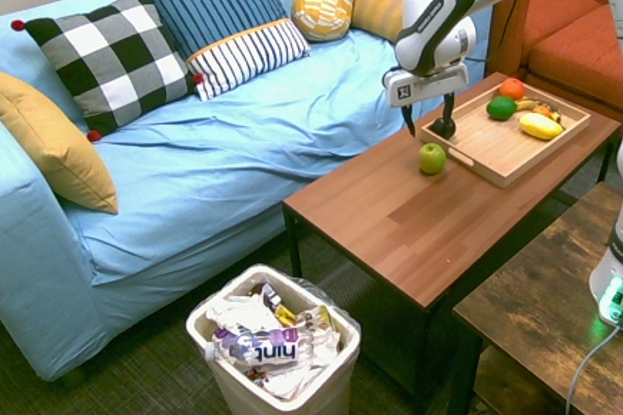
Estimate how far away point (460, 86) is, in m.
1.342
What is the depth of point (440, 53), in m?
1.116
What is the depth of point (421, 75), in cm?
113.5
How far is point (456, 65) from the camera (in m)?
1.299
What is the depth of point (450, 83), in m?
1.328
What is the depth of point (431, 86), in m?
1.313
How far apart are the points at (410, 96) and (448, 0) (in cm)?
34.1
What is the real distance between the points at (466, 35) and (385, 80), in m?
0.223
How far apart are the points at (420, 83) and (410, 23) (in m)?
0.153
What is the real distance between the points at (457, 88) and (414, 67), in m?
0.248
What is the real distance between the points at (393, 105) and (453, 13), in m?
0.345
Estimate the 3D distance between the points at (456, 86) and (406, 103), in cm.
12.8
